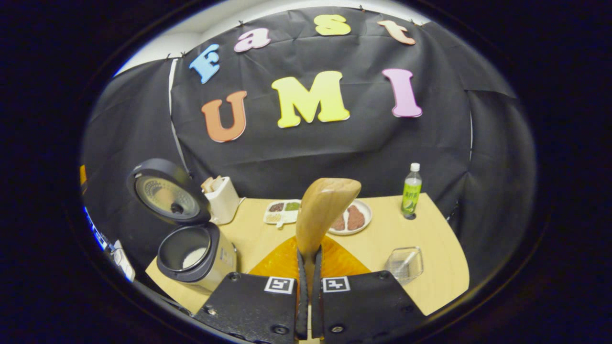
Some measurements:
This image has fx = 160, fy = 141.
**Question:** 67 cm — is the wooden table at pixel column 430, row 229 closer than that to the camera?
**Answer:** Yep

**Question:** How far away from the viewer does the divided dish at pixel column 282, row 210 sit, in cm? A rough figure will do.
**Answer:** 63 cm

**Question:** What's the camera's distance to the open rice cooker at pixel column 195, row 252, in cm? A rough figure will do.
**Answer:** 32 cm

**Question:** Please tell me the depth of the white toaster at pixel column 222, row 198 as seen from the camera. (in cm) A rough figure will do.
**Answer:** 57 cm

